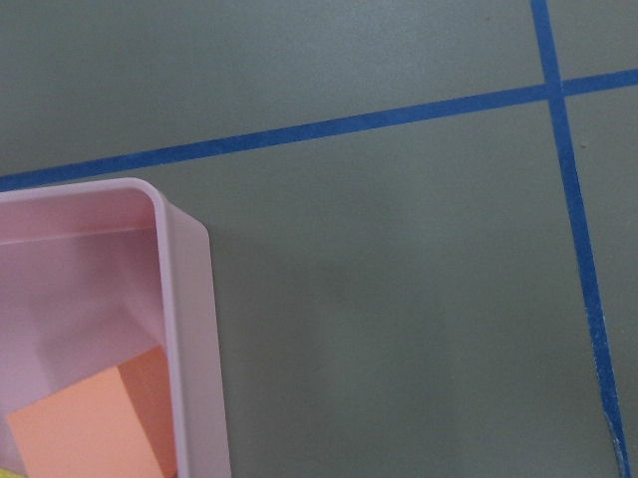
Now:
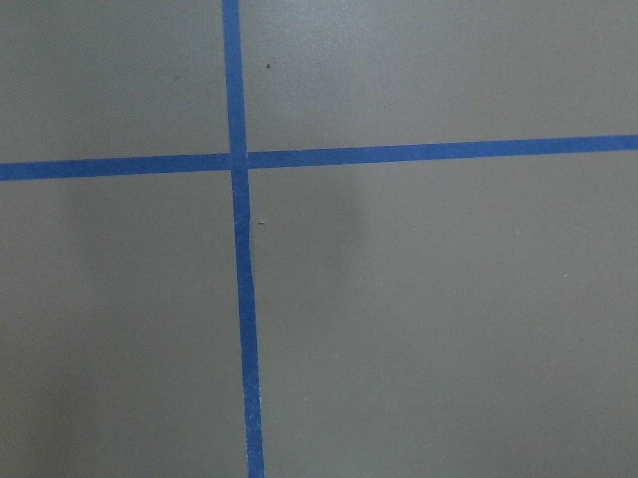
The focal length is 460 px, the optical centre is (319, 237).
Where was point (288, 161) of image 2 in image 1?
[602, 84]
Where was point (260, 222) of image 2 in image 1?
[583, 146]
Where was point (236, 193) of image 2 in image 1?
[556, 120]
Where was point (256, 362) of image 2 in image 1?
[595, 282]
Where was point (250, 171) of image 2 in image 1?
[566, 98]
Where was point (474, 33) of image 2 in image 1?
out of view
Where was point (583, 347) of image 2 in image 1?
out of view
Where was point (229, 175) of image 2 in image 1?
[547, 104]
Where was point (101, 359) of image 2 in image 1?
[448, 290]
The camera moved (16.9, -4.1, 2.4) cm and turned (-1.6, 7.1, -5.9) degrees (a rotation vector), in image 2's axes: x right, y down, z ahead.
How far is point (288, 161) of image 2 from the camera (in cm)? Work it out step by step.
In image 1: (602, 84)
Lens distortion: small
Without the rotation = (602, 84) rotated by (1.6, -7.1, 5.9) degrees = (544, 106)
Parallax in x = 544 - 288 = 256 px
Pixels from centre = 544 - 319 = 225 px
Depth = (focal length * move right - pixels from centre * move ahead) / parallax = (460 * 16.9 - 225 * 2.4) / 256 = (7774 - 540) / 256 = 7234 / 256 = 28.3 cm
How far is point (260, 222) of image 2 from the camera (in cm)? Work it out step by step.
In image 1: (583, 146)
Lens distortion: small
Without the rotation = (583, 146) rotated by (1.6, -7.1, 5.9) degrees = (521, 162)
Parallax in x = 521 - 260 = 261 px
Pixels from centre = 521 - 319 = 202 px
Depth = (focal length * move right - pixels from centre * move ahead) / parallax = (460 * 16.9 - 202 * 2.4) / 261 = (7774 - 484.8) / 261 = 7289.2 / 261 = 27.9 cm
